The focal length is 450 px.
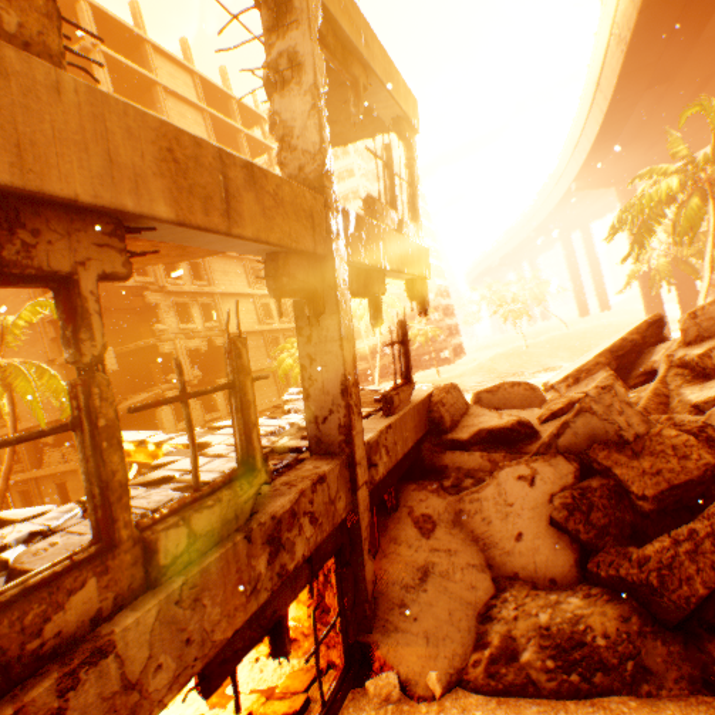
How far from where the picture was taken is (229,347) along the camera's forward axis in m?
3.77

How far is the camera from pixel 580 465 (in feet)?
20.7

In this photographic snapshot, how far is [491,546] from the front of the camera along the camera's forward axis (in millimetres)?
6437

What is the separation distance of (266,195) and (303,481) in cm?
277

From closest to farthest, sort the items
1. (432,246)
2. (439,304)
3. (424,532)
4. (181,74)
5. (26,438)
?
(26,438)
(424,532)
(181,74)
(439,304)
(432,246)

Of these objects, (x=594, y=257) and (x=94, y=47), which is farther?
(x=594, y=257)

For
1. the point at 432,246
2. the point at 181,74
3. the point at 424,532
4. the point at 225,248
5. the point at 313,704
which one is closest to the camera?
the point at 225,248

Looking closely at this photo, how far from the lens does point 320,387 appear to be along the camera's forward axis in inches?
214

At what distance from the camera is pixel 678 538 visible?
4.83 metres

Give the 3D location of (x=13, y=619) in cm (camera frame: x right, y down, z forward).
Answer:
(-163, 123, 203)

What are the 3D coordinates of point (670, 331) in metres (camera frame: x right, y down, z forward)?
(31.96, -2.52, 48.25)

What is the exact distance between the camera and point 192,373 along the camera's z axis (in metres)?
29.4

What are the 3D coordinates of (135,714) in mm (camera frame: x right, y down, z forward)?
(-1269, 2037, 2458)

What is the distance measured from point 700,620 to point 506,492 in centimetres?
258

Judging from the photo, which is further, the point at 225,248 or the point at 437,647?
the point at 437,647

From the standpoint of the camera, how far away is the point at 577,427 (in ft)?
21.3

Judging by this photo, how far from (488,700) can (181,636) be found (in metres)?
3.66

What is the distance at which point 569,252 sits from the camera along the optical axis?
68.7 meters

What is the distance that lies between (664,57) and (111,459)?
37.5m

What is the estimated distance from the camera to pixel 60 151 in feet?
7.63

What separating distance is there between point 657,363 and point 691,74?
86.8 ft

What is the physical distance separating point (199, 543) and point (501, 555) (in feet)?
15.2
